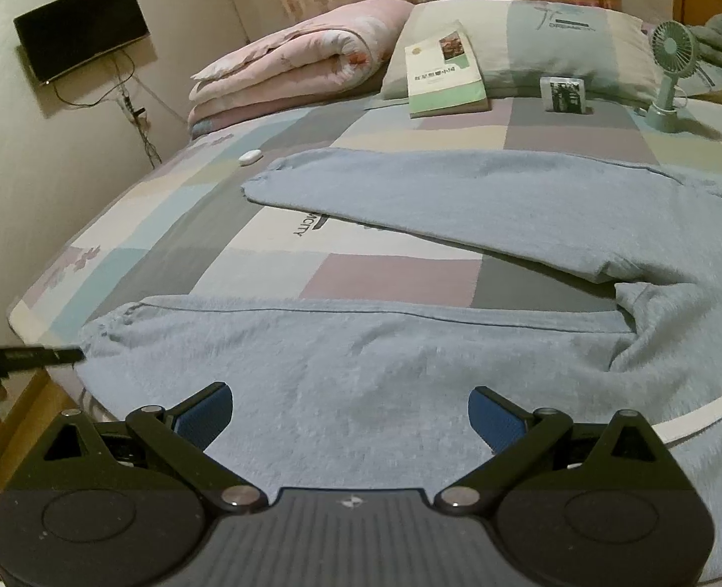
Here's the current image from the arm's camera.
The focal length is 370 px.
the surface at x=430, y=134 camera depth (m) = 0.608
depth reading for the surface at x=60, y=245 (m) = 1.286
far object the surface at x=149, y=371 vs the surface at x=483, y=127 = surface at x=483, y=127
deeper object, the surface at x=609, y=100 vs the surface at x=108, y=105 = surface at x=108, y=105
